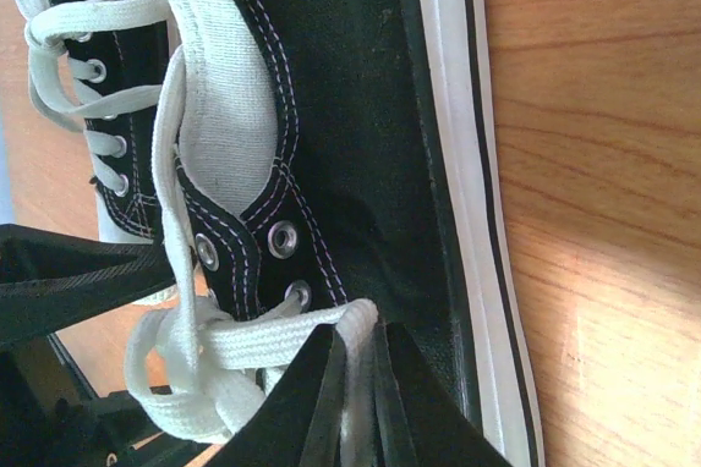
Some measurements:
Q: If a person looks straight into the lens, is the white sole on their left side relative to the shoe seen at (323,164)?
A: yes
Q: If the metal eyelet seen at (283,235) were exchanged with the white sole, would the metal eyelet have to travel rightward in the camera's view?
A: yes
